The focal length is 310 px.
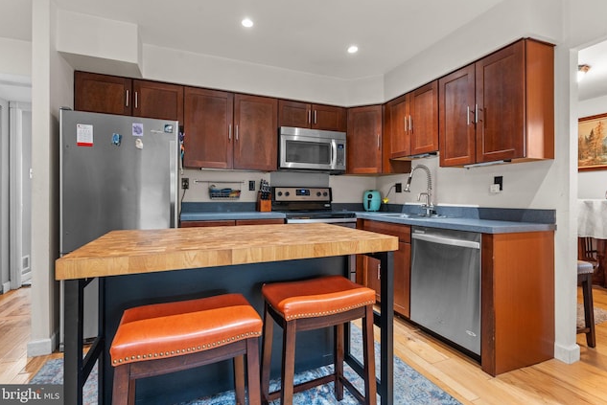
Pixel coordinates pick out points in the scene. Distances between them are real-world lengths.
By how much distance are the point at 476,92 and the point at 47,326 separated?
3570 mm

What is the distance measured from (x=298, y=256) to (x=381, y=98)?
2838 mm

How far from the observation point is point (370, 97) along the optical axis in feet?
11.6

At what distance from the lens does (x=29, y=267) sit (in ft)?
12.5

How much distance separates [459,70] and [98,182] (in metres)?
2.97

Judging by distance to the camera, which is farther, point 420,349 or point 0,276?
point 0,276

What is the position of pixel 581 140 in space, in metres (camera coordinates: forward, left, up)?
(4.03, -3.65, 0.82)

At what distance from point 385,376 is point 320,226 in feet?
2.65

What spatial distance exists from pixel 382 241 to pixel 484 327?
119 cm

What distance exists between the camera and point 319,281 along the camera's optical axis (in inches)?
59.3

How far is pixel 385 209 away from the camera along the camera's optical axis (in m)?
3.84

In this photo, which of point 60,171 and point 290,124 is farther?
point 290,124

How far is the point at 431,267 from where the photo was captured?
235cm

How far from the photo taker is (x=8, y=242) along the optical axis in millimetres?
3536

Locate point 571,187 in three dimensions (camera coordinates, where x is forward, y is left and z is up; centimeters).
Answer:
(202, -177, 10)

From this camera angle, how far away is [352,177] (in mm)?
3973

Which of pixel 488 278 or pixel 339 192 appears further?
pixel 339 192

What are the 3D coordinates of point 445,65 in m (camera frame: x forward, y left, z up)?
(2.64, -1.22, 1.18)

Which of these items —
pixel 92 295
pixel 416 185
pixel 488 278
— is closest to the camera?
pixel 488 278

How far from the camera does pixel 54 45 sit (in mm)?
2279

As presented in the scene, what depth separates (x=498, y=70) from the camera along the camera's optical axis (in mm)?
2186

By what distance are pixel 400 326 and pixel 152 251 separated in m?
2.25

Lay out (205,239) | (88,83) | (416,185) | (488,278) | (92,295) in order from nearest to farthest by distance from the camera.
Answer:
(205,239) < (488,278) < (92,295) < (88,83) < (416,185)
